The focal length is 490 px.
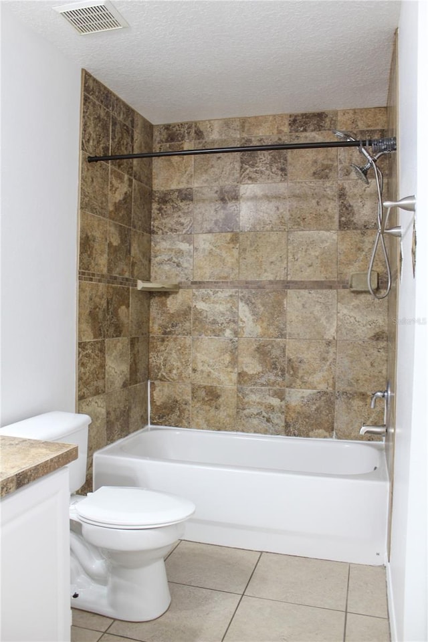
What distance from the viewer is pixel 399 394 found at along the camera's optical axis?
1838 millimetres

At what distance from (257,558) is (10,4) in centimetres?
276

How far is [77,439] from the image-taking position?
2213mm

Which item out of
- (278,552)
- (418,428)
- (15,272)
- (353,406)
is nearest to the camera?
(418,428)

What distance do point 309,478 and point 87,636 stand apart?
119 centimetres

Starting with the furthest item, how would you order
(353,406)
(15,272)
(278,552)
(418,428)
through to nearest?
(353,406), (278,552), (15,272), (418,428)

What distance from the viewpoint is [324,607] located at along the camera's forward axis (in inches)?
81.8

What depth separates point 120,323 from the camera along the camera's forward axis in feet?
9.90

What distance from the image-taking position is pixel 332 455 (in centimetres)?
301

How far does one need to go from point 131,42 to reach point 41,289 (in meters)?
1.24

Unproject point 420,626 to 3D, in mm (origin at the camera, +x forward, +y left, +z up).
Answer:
(1365, -572, -846)

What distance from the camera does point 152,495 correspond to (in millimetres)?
2135

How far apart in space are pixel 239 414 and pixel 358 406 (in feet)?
2.48

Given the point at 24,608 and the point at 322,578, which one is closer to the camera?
the point at 24,608

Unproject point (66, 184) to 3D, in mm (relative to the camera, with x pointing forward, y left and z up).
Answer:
(2490, 744, 686)

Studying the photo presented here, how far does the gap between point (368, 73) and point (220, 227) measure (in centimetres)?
124

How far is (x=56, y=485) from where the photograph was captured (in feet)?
4.95

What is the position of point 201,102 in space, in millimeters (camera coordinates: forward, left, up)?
(3025, 76, 1338)

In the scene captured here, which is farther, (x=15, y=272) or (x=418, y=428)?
(x=15, y=272)

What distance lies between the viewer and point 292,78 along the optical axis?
2.68 m

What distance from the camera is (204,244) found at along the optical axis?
10.9 feet

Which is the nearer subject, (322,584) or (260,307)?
(322,584)

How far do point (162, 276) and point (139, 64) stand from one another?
1.35 m
